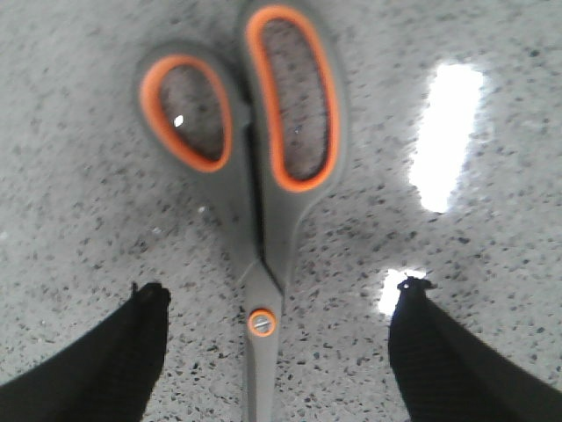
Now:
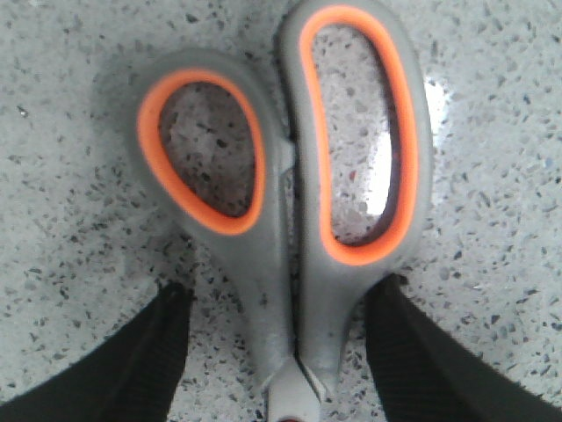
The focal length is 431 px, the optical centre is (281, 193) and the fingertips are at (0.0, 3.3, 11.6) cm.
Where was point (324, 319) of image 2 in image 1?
[280, 231]
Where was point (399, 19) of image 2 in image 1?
[319, 13]
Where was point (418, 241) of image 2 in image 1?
[345, 172]
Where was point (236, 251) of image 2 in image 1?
[214, 184]
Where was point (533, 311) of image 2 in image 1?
[442, 228]
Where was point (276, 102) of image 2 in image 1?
[238, 76]
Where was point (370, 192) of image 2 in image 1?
[312, 141]
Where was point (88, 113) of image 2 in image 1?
[109, 91]
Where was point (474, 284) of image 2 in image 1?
[395, 208]
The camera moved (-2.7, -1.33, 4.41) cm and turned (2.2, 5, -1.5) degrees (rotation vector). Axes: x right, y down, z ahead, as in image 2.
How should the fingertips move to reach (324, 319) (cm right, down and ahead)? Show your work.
In image 1: (280, 231)
Lens distortion: small
Corrected for the turn = (280, 231) rotated by (-2.2, -5, 1.5) degrees = (241, 247)
Disparity in x = 241 − 324 = -83 px
Pixels from centre = 241 − 281 = -40 px
Depth = (focal length × move right − pixels from centre × move ahead) ÷ disparity = (431 × (-2.7) − (-40) × 4.41) ÷ (-83) = (-1163.7 − (-176.4)) ÷ (-83) = -987.3 ÷ (-83) = 11.9 cm
Right of the camera = (x − centre x) × depth ÷ focal length = (324 − 281) × 11.9 ÷ 431 = 1.2 cm
Down from the camera = (y − centre y) × depth ÷ focal length = (319 − 193) × 11.9 ÷ 431 = 3.5 cm
Offset = (right, down, depth) − fingertips = (1.2, 3.5, 11.9) − (0.0, 3.3, 11.6) = (1.2, 0.2, 0.3) cm
Between the fingers? yes
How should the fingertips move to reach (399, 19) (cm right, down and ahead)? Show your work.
In image 1: (319, 13)
Lens distortion: small
Corrected for the turn = (319, 13) rotated by (-2.2, -5, 1.5) degrees = (285, 33)
Disparity in x = 285 − 399 = -114 px
Pixels from centre = 285 − 281 = 4 px
Depth = (focal length × move right − pixels from centre × move ahead) ÷ disparity = (431 × (-2.7) − 4 × 4.41) ÷ (-114) = (-1163.7 − 17.64) ÷ (-114) = -1181.34 ÷ (-114) = 10.4 cm
Right of the camera = (x − centre x) × depth ÷ focal length = (399 − 281) × 10.4 ÷ 431 = 2.8 cm
Down from the camera = (y − centre y) × depth ÷ focal length = (19 − 193) × 10.4 ÷ 431 = -4.2 cm
Offset = (right, down, depth) − fingertips = (2.8, -4.2, 10.4) − (0.0, 3.3, 11.6) = (2.8, -7.5, -1.2) cm
Between the fingers? no
